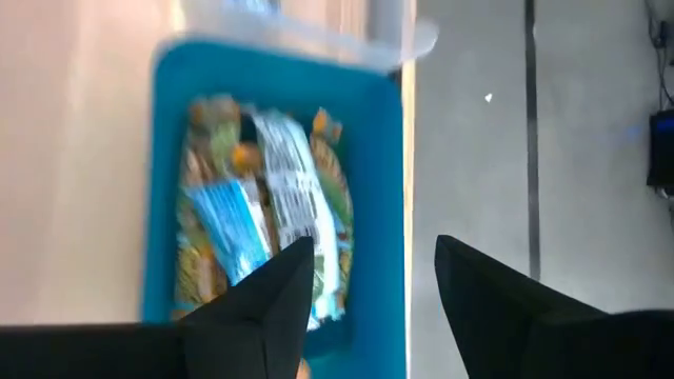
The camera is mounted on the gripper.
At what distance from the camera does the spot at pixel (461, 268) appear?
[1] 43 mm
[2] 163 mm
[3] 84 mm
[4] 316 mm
3
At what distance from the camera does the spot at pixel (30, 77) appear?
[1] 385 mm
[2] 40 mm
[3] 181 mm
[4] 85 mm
3
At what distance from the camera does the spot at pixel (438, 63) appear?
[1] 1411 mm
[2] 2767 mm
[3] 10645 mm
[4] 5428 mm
1
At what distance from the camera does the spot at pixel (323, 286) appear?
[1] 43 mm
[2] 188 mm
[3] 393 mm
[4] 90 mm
2
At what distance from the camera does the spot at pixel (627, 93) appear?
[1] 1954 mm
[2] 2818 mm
1
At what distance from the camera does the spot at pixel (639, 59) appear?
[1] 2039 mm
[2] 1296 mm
1
